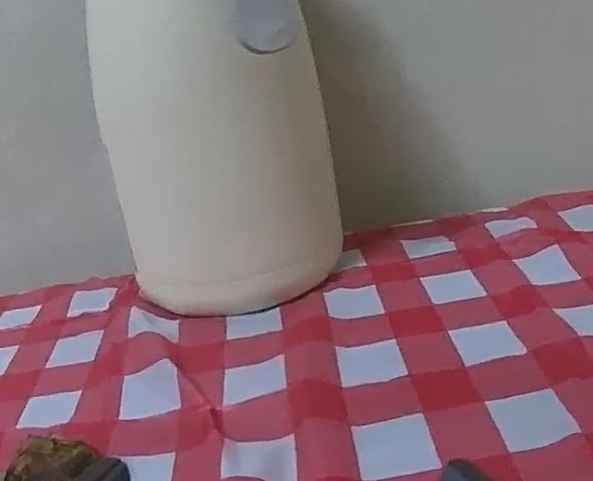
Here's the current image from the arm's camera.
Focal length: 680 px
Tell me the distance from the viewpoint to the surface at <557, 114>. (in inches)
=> 19.1in
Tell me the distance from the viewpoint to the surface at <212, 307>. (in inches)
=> 14.7in
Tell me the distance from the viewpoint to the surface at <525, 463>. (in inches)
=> 8.9in
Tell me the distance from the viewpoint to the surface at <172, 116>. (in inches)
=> 13.4in
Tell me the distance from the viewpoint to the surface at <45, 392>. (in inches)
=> 13.0in
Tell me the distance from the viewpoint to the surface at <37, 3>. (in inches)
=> 17.5in
